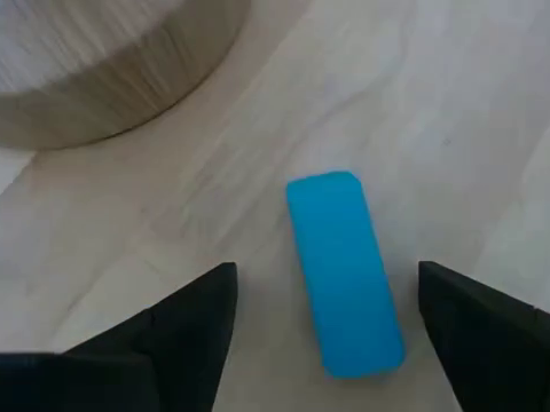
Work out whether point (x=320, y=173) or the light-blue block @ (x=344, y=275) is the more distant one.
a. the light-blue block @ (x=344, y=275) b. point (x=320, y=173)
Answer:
b
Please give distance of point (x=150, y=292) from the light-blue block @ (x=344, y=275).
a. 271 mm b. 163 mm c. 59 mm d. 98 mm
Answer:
c
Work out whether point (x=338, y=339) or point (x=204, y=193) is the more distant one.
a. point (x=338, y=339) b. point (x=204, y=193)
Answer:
b
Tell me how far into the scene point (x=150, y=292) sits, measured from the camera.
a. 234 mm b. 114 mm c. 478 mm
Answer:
b
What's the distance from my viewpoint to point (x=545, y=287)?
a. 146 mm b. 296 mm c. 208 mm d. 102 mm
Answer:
d
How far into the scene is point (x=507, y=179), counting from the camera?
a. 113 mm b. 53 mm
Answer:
a
